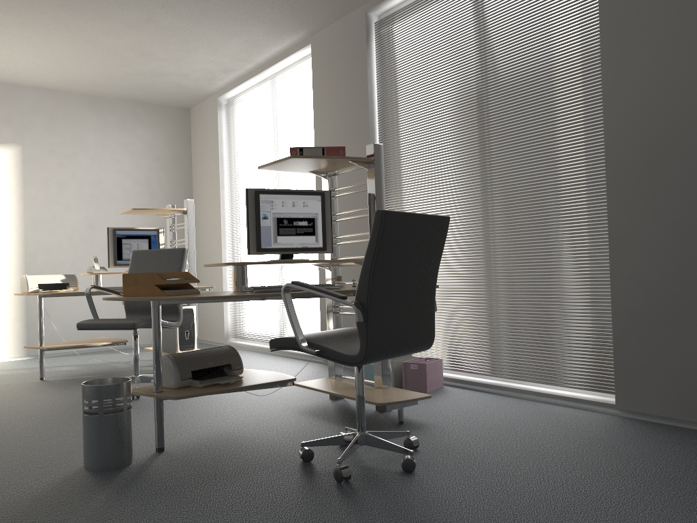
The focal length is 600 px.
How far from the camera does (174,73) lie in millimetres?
6408

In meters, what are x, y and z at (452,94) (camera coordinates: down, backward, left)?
(-1.18, -4.27, -0.73)

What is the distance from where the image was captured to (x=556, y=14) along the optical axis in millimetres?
3593

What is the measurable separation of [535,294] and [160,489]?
245cm

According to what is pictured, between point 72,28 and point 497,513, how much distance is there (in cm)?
513

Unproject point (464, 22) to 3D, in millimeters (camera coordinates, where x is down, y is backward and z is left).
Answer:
(-1648, -4157, -799)

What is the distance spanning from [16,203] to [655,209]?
623cm

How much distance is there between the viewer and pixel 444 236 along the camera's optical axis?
2.61m

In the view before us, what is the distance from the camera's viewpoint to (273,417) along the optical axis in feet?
11.3

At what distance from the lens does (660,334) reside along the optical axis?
3.07 m

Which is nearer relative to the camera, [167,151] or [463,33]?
[463,33]

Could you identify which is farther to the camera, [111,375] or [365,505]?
[111,375]

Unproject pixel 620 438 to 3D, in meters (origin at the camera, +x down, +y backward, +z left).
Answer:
(0.82, -2.81, -1.27)

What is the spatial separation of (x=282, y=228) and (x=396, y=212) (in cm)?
130

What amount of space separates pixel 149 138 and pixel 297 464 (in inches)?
230

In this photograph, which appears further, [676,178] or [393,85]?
[393,85]

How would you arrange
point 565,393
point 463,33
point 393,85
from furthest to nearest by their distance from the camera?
point 393,85, point 463,33, point 565,393

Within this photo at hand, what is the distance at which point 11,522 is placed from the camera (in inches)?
81.3

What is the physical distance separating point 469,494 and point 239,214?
5.43 m

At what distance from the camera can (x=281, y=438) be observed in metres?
3.01

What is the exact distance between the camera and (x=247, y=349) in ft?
21.6

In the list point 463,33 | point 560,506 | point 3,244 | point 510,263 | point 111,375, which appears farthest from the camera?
point 3,244

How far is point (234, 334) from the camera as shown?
717 cm
